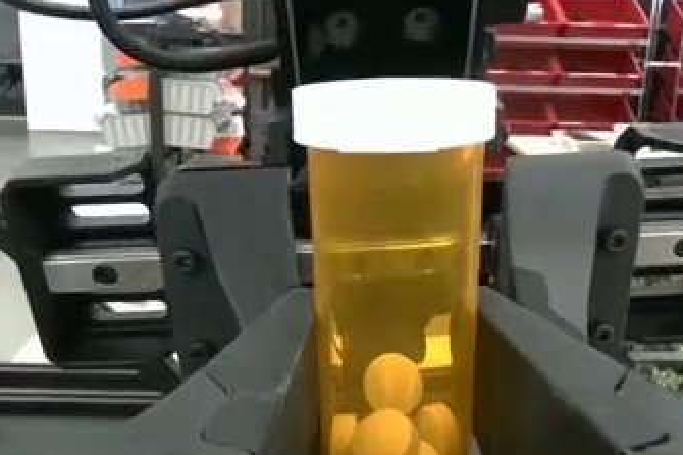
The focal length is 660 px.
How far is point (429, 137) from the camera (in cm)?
8.0
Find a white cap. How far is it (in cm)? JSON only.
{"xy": [357, 115], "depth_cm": 8.1}
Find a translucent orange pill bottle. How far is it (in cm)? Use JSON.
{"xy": [394, 133], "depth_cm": 8.0}
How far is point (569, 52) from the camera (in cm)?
362.7
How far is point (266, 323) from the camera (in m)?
0.088
